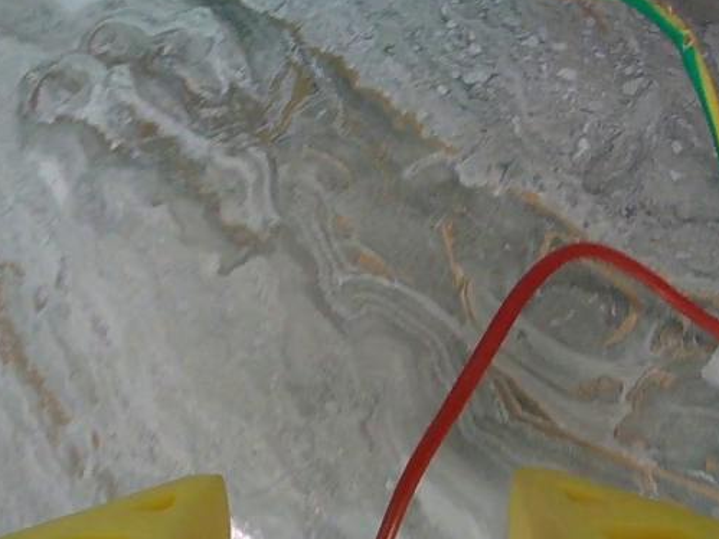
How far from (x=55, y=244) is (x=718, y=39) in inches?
7.49

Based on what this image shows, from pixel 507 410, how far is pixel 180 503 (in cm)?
8.4

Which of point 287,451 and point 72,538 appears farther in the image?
point 287,451

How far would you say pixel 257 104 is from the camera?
6.41 inches

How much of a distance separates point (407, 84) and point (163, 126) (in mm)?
74

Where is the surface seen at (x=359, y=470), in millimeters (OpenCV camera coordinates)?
(0, 52, 143)

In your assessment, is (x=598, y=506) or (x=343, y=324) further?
(x=343, y=324)

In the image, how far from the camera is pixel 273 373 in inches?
5.98

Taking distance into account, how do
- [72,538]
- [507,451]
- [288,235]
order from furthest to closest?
[288,235] → [507,451] → [72,538]

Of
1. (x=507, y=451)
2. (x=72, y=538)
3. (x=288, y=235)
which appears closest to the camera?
(x=72, y=538)

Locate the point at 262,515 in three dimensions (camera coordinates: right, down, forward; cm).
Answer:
(-2.6, 6.6, 14.8)

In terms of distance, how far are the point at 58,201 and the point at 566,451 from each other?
0.538 ft

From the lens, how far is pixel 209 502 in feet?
0.276

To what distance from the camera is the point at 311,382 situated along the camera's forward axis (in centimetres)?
14.9

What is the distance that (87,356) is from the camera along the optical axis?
0.168 meters

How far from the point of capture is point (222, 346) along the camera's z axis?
157 mm

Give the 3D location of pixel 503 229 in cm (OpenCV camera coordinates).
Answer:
(3.6, -1.0, 14.1)

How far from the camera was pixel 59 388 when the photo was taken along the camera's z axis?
0.169 meters

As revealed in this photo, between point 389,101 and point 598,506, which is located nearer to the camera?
point 598,506

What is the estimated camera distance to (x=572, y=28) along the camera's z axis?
142 millimetres

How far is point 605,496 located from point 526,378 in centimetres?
5.8

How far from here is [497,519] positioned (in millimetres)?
133

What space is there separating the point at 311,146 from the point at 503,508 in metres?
0.106
